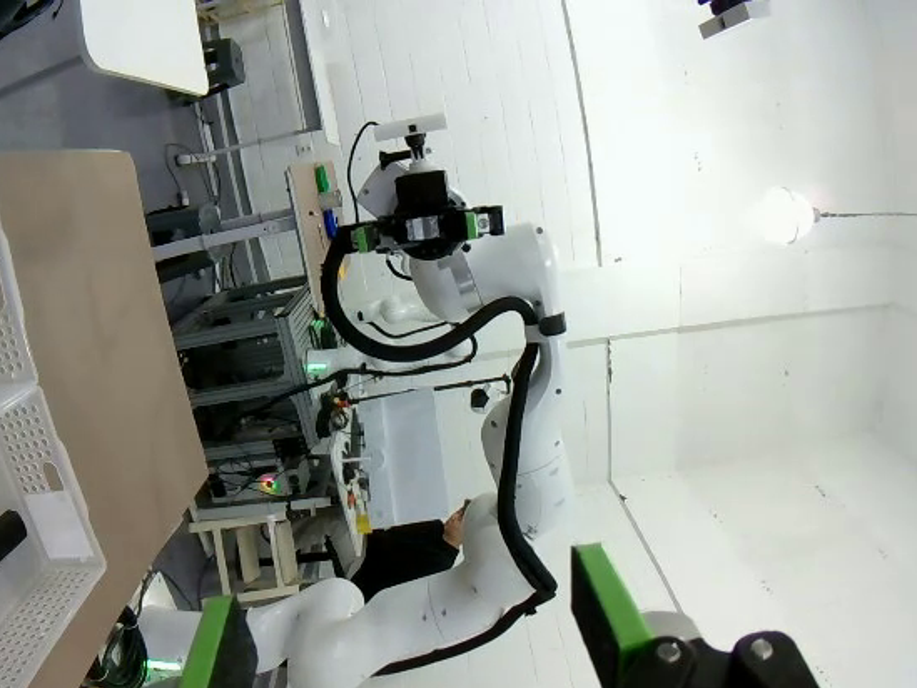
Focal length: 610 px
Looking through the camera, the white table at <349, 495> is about 272.2 cm away.
